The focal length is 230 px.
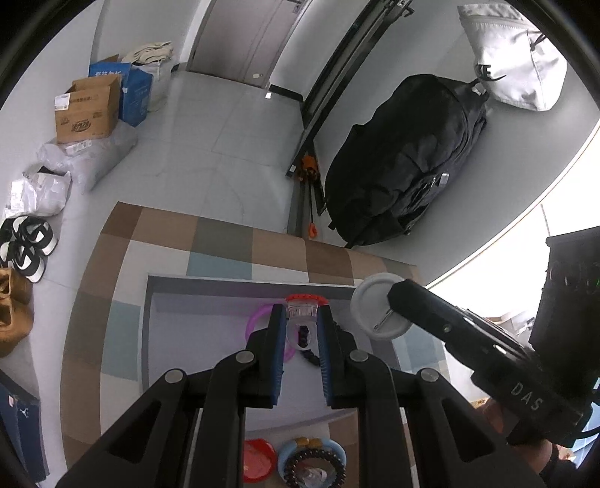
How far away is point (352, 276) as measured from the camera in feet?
0.91

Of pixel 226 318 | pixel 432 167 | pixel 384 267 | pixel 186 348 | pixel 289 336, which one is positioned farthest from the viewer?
pixel 432 167

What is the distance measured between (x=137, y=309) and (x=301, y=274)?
166 millimetres

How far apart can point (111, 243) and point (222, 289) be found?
13.0cm

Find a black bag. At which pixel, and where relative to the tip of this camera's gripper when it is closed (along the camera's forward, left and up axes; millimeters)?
[405,157], offset (229, -192, 212)

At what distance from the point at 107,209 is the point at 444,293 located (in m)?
1.01

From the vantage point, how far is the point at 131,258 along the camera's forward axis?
16.8 centimetres

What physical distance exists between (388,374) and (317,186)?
1.03 metres

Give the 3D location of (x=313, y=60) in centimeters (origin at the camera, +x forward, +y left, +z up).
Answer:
(156.4, -13.3, 180.1)

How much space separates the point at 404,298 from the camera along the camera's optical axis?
11.3 centimetres

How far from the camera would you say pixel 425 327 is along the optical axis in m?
0.10

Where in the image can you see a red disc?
(258, 460)

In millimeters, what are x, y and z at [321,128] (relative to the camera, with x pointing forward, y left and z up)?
(1162, -126, 719)

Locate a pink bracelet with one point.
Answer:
[252, 321]

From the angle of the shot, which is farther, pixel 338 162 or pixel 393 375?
pixel 338 162

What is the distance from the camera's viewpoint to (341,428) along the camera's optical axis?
0.17 m

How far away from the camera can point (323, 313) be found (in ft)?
0.35

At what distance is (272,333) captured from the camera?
9.2 cm

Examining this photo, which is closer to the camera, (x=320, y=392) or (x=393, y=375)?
(x=393, y=375)

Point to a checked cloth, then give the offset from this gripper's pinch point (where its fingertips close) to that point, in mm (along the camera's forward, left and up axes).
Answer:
[157,232], offset (64, 137, 57)

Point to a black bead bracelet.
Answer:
(311, 354)

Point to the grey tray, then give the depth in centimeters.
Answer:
(148, 311), 11.7 centimeters

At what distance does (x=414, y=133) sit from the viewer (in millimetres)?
338
